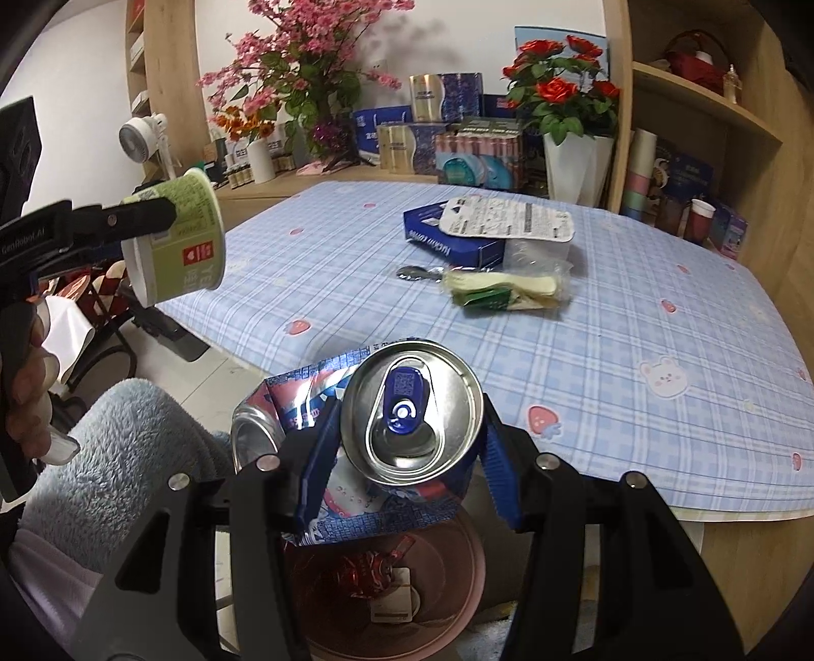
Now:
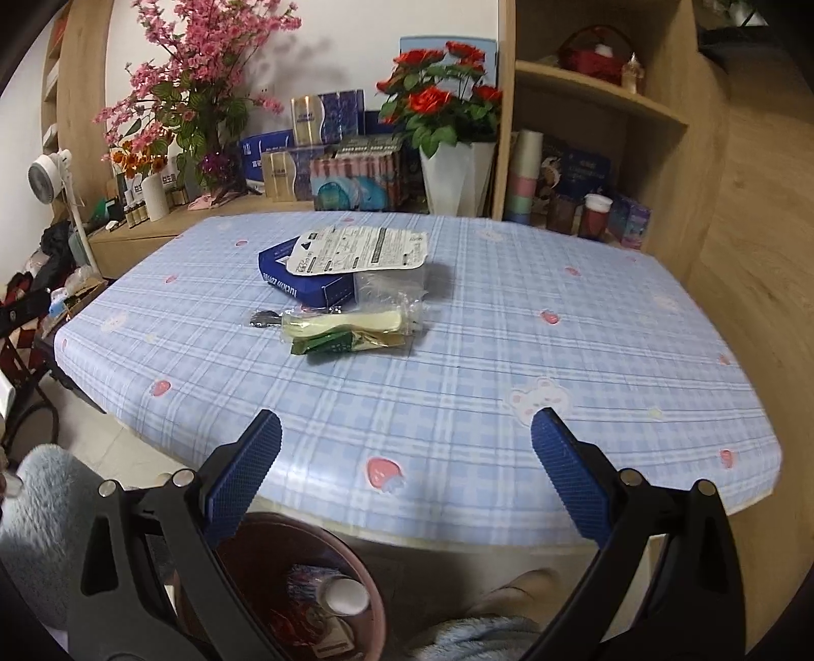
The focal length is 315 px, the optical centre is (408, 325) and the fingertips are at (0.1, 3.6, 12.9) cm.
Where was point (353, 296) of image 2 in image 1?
[501, 261]
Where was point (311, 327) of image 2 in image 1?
[473, 281]
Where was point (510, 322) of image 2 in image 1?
[637, 305]
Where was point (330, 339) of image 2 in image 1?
[490, 295]
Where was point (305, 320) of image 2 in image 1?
[466, 274]
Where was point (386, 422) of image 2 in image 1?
[543, 375]
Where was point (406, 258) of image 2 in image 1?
[556, 231]
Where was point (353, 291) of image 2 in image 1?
[502, 257]
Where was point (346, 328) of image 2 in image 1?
[507, 286]
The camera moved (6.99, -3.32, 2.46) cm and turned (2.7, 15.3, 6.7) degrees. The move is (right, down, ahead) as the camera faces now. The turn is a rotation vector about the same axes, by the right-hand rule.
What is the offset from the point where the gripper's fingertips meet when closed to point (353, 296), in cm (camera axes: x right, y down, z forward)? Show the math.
Match in image 1: (501, 261)
Lens distortion: too large to triangulate
Estimated depth ≈ 37.9 cm
Right of the camera = (x - centre x) × depth / focal length = (353 - 408) × 37.9 / 315 = -6.6 cm
Down from the camera = (y - centre y) × depth / focal length = (296 - 325) × 37.9 / 315 = -3.5 cm
From the fingertips = (right, down, depth) - fingertips = (-6.6, -3.5, 37.9) - (0.1, 3.6, 12.9) = (-6.7, -7.1, 25.0) cm
Is that point where the fingertips would close? no
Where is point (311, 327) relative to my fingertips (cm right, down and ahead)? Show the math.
Match in image 1: (473, 281)
Lens distortion: too large to triangulate
Estimated depth ≈ 29.0 cm
Right of the camera ≈ -9.2 cm
Down from the camera ≈ 0.1 cm
From the fingertips = (right, down, depth) - fingertips = (-9.2, 0.1, 29.0) - (0.1, 3.6, 12.9) = (-9.3, -3.5, 16.1) cm
Is that point where the fingertips would close? no
